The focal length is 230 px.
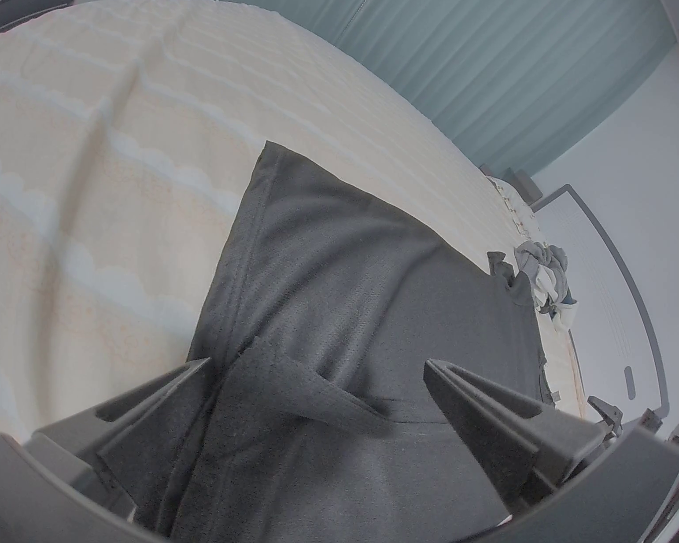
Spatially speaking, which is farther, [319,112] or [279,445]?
[319,112]

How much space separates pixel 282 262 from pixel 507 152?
2.025m

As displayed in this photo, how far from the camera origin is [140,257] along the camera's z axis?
3.28 inches

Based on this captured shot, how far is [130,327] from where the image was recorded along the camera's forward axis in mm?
71

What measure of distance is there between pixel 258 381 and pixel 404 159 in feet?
1.272

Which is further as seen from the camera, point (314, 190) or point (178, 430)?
point (314, 190)

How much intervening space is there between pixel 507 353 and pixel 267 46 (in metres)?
0.659

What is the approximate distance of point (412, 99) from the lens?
1206 millimetres

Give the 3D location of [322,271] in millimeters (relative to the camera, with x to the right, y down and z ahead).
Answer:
(-11, 0, 142)

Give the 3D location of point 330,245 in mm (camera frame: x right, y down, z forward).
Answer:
(-6, -18, 155)

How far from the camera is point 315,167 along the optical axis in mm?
173

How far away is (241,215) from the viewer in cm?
12.6

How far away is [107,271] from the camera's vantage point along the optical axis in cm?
7.1

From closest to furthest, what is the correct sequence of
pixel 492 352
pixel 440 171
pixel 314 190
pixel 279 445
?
pixel 279 445, pixel 314 190, pixel 492 352, pixel 440 171

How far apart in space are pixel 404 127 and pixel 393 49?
1.041 meters

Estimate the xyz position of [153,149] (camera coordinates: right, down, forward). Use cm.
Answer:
(-11.7, -7.6, 10.4)

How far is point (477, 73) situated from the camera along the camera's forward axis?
99.4cm

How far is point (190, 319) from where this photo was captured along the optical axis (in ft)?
0.292

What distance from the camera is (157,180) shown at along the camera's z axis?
10.1cm

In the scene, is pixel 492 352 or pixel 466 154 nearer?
pixel 492 352

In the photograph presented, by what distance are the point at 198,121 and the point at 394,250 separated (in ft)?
0.639

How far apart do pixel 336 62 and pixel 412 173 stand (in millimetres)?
509

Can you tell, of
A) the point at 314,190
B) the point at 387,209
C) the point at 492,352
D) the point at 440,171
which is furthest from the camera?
the point at 440,171
